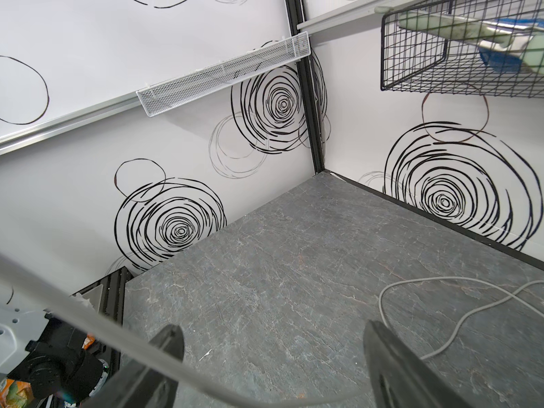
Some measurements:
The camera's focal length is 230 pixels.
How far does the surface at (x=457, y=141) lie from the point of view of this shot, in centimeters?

Approx. 46.1 cm

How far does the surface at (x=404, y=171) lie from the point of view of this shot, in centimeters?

Approx. 59.5 cm

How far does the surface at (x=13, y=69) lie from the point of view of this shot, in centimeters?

Approx. 45.7 cm

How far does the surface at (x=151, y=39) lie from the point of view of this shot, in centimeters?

Approx. 53.6 cm

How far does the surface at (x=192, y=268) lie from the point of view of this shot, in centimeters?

Approx. 61.0 cm

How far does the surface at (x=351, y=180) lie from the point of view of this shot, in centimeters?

Approx. 76.8 cm

